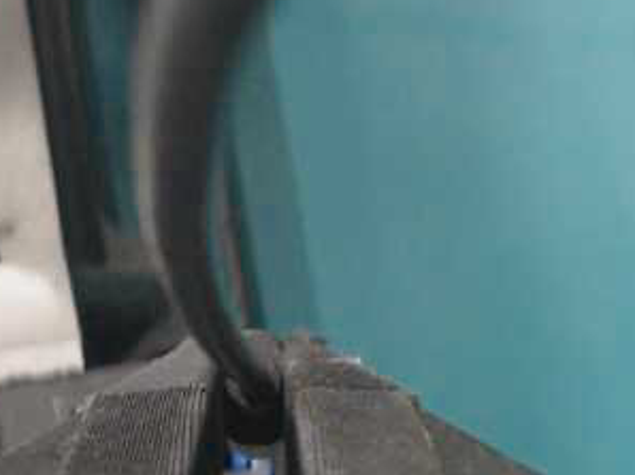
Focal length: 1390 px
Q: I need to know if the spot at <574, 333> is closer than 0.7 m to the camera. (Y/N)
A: Y
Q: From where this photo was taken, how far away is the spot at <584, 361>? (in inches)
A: 10.8 in
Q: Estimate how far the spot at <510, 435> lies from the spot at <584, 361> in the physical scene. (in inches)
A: 0.9 in
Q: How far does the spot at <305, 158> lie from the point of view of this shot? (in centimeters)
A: 28.0 cm
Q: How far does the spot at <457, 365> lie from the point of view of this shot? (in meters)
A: 0.272 m
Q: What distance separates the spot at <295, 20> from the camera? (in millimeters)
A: 287 mm
